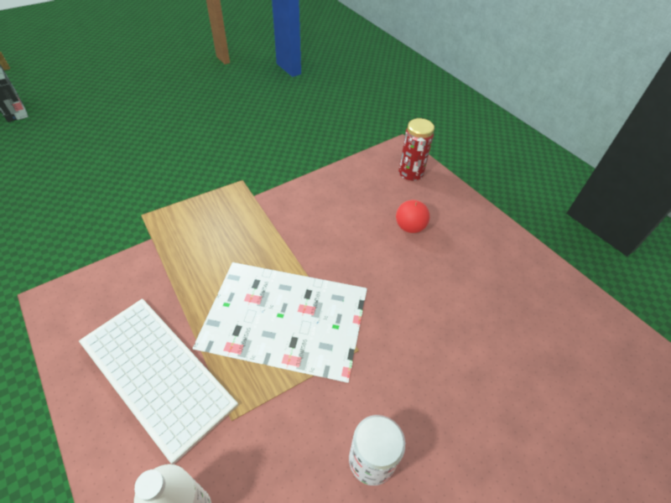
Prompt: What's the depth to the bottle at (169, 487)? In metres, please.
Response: 0.505 m.

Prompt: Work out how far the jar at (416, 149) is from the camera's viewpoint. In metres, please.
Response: 1.041 m.

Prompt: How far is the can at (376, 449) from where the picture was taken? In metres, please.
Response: 0.595 m.

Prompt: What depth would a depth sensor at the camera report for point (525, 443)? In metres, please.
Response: 0.712 m.

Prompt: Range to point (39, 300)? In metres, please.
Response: 0.855 m.

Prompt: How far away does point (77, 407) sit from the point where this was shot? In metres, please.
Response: 0.725 m.

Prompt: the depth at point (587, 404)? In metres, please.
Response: 0.758 m.

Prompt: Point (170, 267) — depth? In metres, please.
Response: 0.914 m.

